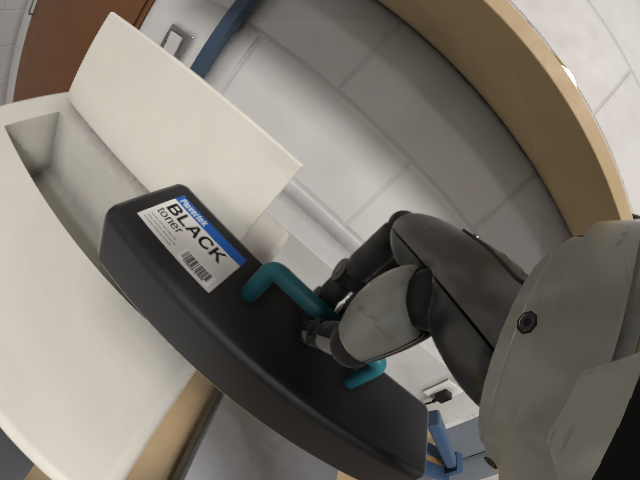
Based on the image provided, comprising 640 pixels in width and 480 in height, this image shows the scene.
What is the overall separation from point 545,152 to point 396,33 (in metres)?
0.335

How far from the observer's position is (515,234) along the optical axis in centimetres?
51.7

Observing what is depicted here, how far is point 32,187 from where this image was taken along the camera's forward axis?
149 mm

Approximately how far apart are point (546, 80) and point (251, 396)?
0.370m

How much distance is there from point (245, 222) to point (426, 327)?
0.194 meters

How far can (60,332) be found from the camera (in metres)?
0.120

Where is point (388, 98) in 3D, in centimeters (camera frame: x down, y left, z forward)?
(-26.5, -12.8, 46.8)

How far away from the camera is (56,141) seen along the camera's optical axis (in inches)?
8.96

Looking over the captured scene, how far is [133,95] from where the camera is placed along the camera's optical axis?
20.7 cm

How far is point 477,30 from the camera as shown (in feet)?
0.740

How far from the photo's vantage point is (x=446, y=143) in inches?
18.85

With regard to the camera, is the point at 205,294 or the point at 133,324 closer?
the point at 205,294

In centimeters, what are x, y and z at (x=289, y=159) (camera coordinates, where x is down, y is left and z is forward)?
(-6.4, 2.4, 21.5)

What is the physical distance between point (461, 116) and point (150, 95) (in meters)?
0.500

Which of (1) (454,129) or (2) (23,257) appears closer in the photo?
(2) (23,257)

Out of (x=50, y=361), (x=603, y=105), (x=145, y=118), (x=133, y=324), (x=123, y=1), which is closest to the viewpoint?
(x=50, y=361)

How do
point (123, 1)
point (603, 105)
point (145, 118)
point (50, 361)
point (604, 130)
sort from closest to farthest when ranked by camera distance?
point (50, 361)
point (145, 118)
point (603, 105)
point (604, 130)
point (123, 1)

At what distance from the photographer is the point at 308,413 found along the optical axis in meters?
0.126

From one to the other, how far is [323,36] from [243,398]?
1.857 feet

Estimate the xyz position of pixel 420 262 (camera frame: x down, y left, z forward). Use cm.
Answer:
(0.7, -3.0, 8.1)

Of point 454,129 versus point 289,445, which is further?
point 454,129

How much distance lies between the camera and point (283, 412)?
0.130 meters

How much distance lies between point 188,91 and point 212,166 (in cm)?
7.3
